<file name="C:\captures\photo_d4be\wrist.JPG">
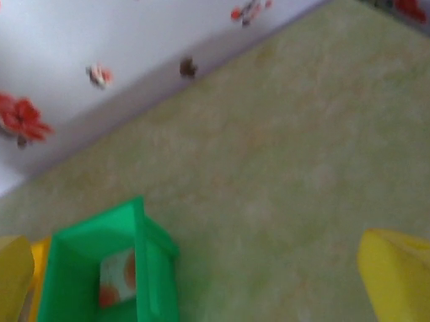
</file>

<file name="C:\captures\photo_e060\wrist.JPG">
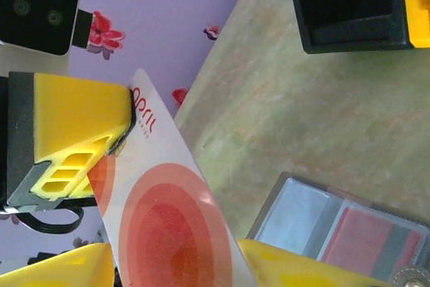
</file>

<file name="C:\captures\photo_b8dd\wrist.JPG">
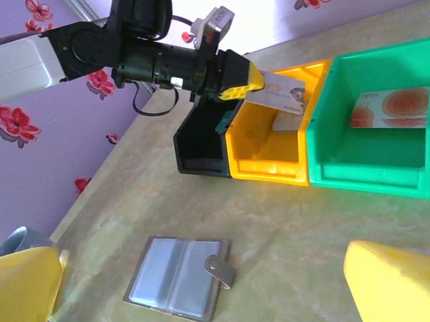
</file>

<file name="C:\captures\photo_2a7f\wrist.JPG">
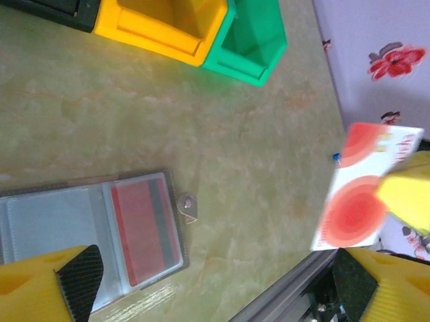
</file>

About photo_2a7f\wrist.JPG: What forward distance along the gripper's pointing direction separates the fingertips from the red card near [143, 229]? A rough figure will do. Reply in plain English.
Along the tool axis, the red card near [143, 229] sits beyond the tool tip by 107mm.
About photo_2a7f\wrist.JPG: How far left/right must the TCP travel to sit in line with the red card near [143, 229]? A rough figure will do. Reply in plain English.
The sideways correction needed to align the end effector with the red card near [143, 229] is 67mm left.
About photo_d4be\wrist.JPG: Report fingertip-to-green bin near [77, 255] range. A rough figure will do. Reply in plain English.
From the end effector fingertips to the green bin near [77, 255] it is 333mm.
